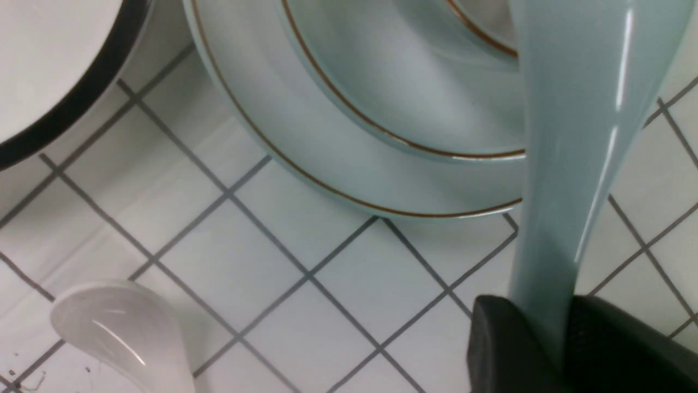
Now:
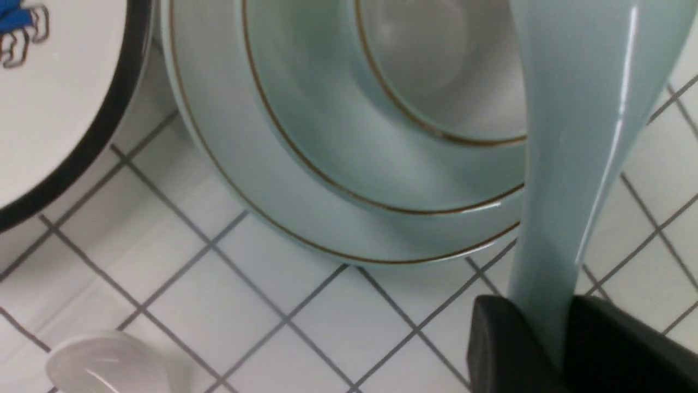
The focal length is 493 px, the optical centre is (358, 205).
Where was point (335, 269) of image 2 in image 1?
[364, 221]
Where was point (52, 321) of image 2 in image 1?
[57, 270]
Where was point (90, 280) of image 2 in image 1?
[99, 228]
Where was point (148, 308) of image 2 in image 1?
[161, 259]
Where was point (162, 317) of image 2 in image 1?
[176, 269]
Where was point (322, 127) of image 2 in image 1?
[356, 57]
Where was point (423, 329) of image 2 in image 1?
[455, 290]
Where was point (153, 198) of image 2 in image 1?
[166, 142]
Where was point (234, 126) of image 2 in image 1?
[254, 59]
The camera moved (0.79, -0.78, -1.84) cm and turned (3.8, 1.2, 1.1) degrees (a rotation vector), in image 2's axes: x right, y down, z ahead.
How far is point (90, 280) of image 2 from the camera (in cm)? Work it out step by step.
Match in image 1: (99, 228)
Lens distortion: small
Without the rotation = (99, 228) rotated by (-3.8, -1.2, -1.1) degrees = (85, 267)
Shift in y = 267 − 280 = -13 px
Pixels from centre = 267 − 205 = 62 px
Depth = (focal length × move down − pixels from centre × move ahead) / shift = (493 × (-0.78) − 62 × (-1.84)) / (-13) = (-384.54 − (-114.08)) / (-13) = -270.46 / (-13) = 20.8 cm
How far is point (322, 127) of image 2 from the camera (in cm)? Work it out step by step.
Match in image 1: (356, 57)
Lens distortion: small
Without the rotation = (356, 57) rotated by (-3.8, -1.2, -1.1) degrees = (343, 92)
Shift in y = 92 − 127 = -35 px
Pixels from centre = 92 − 205 = -113 px
Depth = (focal length × move down − pixels from centre × move ahead) / shift = (493 × (-0.78) − (-113) × (-1.84)) / (-35) = (-384.54 − 207.92) / (-35) = -592.46 / (-35) = 16.9 cm
